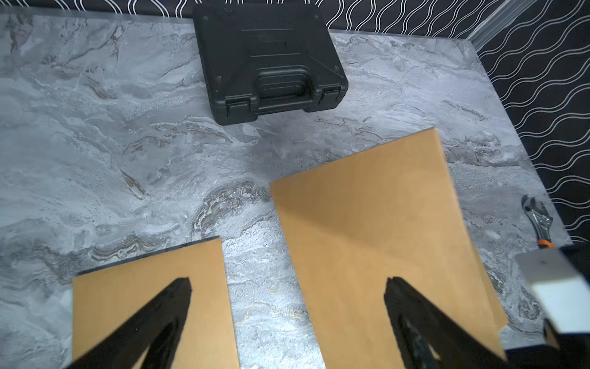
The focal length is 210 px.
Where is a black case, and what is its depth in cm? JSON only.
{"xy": [268, 64], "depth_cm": 32.3}
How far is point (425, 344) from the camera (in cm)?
8.0
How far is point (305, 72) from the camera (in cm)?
33.8
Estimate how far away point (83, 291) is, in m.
0.242
